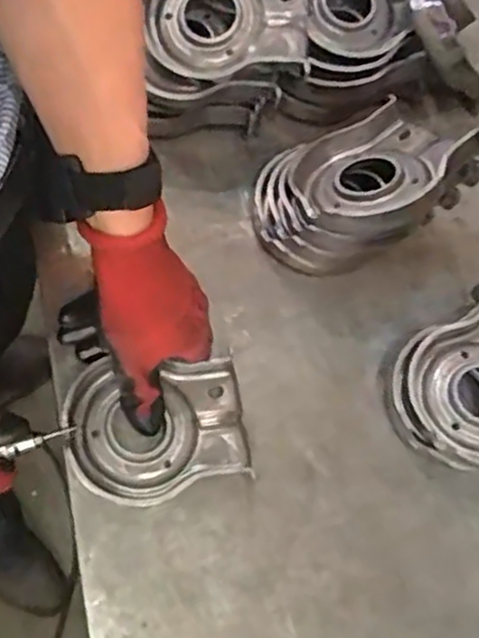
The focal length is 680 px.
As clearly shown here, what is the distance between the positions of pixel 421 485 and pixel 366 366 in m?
0.089

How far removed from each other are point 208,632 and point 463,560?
17.7 centimetres

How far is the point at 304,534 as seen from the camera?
18.84 inches

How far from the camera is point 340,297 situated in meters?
0.538

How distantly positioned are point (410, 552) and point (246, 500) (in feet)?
0.371

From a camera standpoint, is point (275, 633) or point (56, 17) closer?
point (56, 17)

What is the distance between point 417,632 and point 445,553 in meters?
0.054

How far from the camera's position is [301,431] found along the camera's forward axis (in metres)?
0.499

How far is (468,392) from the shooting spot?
51.3 centimetres

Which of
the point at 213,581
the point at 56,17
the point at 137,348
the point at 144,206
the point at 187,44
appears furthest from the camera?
the point at 187,44

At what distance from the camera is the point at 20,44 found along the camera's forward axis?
308mm

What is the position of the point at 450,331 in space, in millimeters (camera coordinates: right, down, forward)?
(148, 9, 524)

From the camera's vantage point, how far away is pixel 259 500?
18.93 inches

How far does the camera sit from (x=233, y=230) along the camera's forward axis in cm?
54.0

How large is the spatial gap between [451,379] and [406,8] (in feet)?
0.958

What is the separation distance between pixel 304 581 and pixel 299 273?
219mm

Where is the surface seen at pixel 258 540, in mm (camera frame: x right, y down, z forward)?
(10, 149, 470)

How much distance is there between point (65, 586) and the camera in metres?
1.092

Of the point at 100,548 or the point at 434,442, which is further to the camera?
the point at 434,442

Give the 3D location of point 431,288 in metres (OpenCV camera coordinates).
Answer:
(0.145, -0.025, 0.562)

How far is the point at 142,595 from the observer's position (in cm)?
43.9

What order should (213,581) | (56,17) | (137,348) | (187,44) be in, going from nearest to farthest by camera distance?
(56,17)
(137,348)
(213,581)
(187,44)

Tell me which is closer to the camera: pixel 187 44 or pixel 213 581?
pixel 213 581
